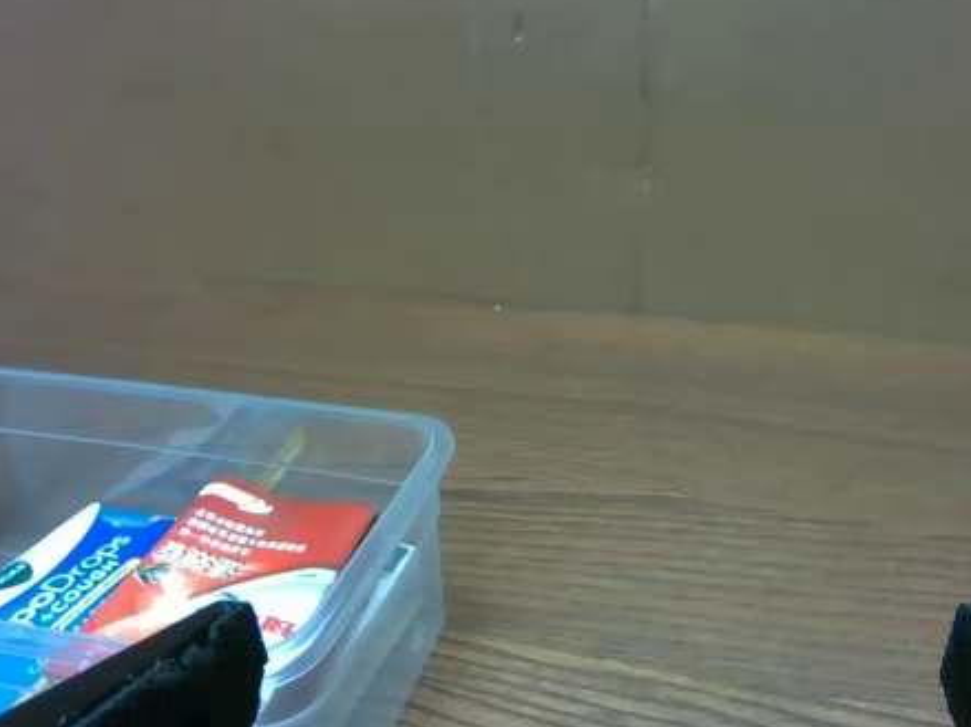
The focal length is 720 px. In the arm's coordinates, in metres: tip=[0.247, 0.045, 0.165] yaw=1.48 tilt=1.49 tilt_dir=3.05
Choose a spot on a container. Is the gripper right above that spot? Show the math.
Container: at (65, 440)
Spot straight below the gripper: below the image
Error right in the image ≈ -0.259 m
Error up in the image ≈ 0.223 m
Image right, in the arm's axes = (cos(yaw), sin(yaw)) = (cos(1.48), sin(1.48)) = (0.091, 0.996)
Image up, in the arm's axes = (-sin(yaw), cos(yaw)) = (-0.996, 0.091)
Move = error right × image right + error up × image up = -0.259 × (0.091, 0.996) + 0.223 × (-0.996, 0.091) = (-0.246, -0.238) m
Goal = tip + move = (0.247, 0.045) + (-0.246, -0.238) = (0.001, -0.193) m
Distance to move = √((-0.246)² + (-0.238)²) = 0.342 m
Lined up (within 0.02 m)? 0.342 ≥ 0.02, so no
